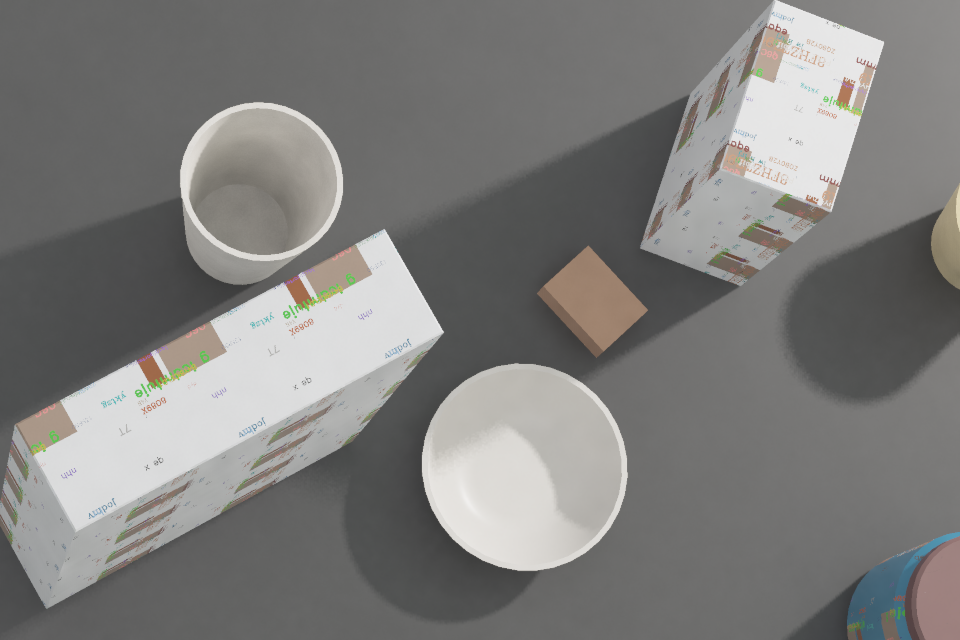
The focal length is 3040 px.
Query: In this picture, how far from the camera is the block at column 592, row 301?
Result: about 5.4 ft
Query: Depth to the surface at column 462, row 613, please.
Result: about 5.3 ft
Query: What distance separates the box at column 762, row 144 from the camera?
Result: about 5.0 ft
Query: How much distance lies between the cup at column 257, row 190 and the box at column 762, row 144, point to point?
Result: about 0.9 ft
Query: How much is the distance from the block at column 592, row 301 to the surface at column 955, row 387?
Result: about 0.7 ft
Query: What's the z-distance of the cup at column 257, row 190 from the camera?
Result: about 5.4 ft
Query: Let me check the distance from the surface at column 522, row 371 to the surface at column 462, row 613.
Result: about 0.4 ft
Query: If I'm looking through this camera, how far away is the surface at column 522, row 371?
Result: about 5.3 ft
